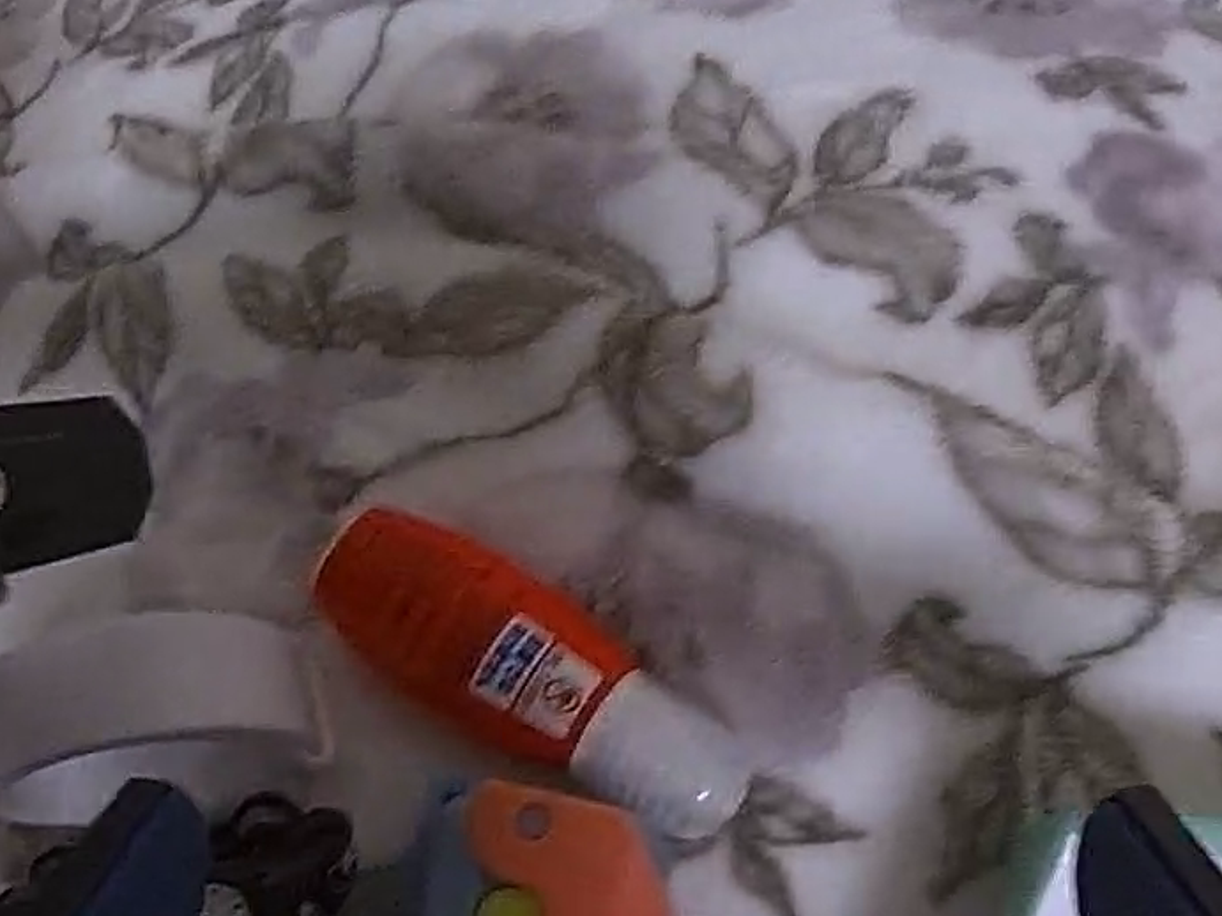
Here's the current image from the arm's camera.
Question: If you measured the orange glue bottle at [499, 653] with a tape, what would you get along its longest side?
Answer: 3 inches

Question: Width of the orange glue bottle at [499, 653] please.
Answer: 1 inch

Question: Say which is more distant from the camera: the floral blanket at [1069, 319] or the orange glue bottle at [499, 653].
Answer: the floral blanket

